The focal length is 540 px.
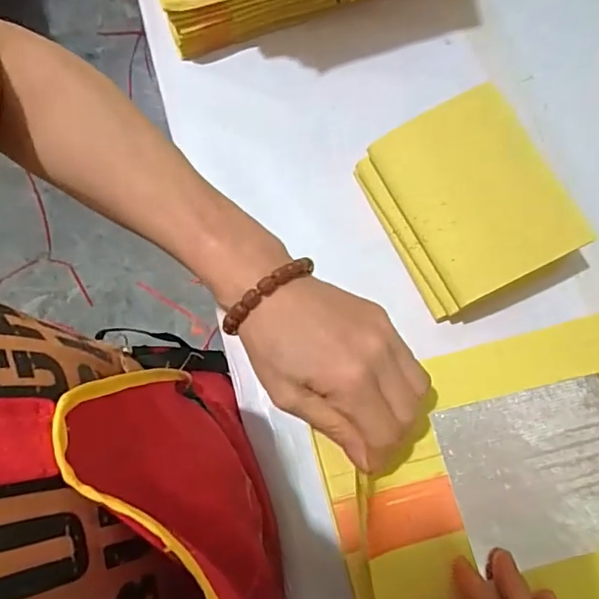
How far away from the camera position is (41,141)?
28.2 cm

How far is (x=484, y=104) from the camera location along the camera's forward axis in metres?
0.420

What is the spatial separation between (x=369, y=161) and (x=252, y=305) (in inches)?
9.67

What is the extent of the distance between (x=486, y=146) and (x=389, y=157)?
0.074 meters

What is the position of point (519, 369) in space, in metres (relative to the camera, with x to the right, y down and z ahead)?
(0.132, 0.042, 0.328)

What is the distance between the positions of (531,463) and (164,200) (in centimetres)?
25.1

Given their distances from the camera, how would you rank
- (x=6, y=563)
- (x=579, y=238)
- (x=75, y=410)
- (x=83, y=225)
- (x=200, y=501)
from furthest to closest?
(x=83, y=225), (x=579, y=238), (x=200, y=501), (x=75, y=410), (x=6, y=563)

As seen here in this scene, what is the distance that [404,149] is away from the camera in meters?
0.441

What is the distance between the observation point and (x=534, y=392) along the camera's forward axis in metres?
0.321

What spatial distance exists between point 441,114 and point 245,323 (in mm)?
265

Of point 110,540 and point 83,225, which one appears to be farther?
point 83,225

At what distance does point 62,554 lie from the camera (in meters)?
0.165

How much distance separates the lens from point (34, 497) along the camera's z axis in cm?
16.5

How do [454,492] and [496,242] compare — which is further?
[496,242]

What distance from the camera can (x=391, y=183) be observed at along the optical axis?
440 millimetres

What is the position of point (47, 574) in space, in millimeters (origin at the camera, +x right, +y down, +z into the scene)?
(-74, 81, 159)

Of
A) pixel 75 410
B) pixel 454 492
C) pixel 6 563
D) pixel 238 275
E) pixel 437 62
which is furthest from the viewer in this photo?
pixel 437 62

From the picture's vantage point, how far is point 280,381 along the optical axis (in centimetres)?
26.6

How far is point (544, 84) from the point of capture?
0.744 meters

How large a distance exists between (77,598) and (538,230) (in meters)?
0.368

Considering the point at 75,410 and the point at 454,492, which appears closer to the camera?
the point at 75,410

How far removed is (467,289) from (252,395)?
7.31 inches

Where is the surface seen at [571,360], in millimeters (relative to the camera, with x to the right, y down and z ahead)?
(162, 36, 326)
